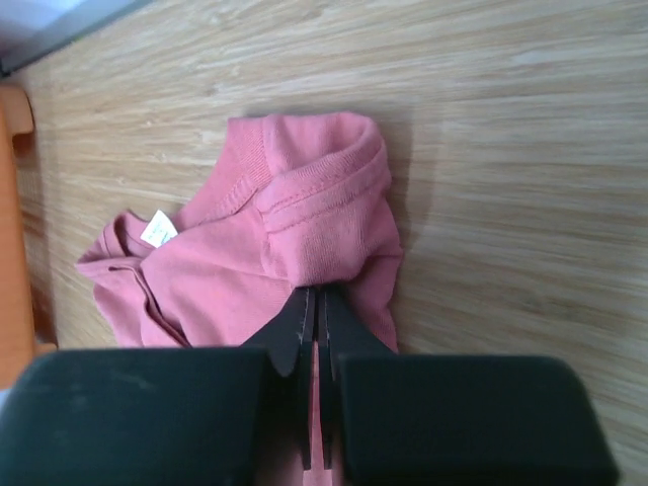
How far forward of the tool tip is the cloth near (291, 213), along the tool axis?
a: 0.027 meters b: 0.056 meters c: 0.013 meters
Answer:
c
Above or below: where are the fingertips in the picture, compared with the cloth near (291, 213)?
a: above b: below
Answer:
b
